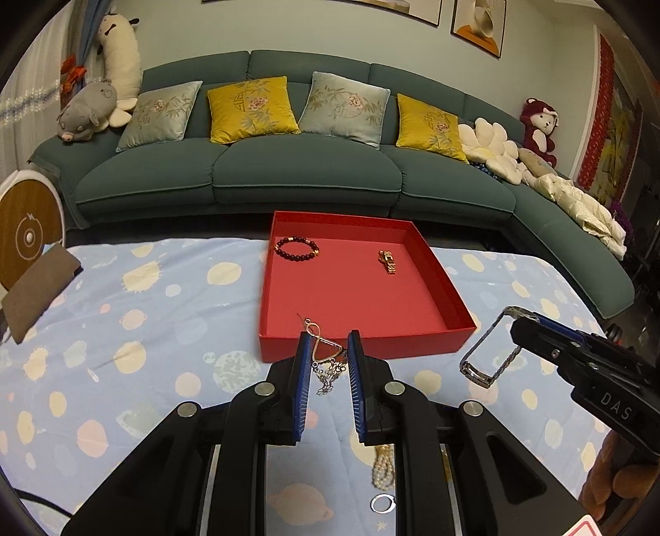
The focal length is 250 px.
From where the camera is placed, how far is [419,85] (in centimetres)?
119.9

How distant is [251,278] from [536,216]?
50.88 inches

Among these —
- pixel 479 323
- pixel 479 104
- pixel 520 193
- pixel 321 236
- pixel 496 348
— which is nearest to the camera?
pixel 496 348

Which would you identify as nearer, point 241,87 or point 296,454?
point 296,454

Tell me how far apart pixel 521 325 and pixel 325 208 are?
2.891ft

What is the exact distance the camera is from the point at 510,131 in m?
1.398

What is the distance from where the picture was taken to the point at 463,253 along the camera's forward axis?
47.6 cm

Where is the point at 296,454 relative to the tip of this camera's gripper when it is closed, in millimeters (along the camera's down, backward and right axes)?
(123, -55, -31)

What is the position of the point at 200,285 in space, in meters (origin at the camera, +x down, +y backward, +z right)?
(0.012, -0.320, -0.180)

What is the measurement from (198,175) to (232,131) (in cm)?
34.9

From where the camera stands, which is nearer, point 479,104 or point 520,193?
point 520,193

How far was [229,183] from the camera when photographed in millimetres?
798

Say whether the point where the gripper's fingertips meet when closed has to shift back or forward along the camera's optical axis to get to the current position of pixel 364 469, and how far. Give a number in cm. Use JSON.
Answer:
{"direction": "forward", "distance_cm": 5.0}

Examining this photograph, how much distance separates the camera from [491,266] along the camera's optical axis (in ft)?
1.502

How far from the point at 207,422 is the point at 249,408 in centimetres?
1.6

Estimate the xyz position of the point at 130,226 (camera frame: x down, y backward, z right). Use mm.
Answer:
(-270, -1031, -1072)

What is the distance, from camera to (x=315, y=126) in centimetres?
109.8

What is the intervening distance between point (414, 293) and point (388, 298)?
0.046m

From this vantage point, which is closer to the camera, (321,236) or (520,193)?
(321,236)

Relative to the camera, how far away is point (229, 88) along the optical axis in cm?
94.8

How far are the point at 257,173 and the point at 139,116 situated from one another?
2.817 ft

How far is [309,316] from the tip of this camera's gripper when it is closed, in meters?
0.183

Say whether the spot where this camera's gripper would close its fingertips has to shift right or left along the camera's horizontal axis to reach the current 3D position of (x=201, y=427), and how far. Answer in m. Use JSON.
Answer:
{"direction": "left", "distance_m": 0.040}

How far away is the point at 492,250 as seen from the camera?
1.308 metres

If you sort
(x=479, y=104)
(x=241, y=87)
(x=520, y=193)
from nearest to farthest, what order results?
(x=241, y=87)
(x=520, y=193)
(x=479, y=104)

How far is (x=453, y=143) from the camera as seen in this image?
115.0cm

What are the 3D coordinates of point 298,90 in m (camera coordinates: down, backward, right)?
(-1.011, -1.104, -0.179)
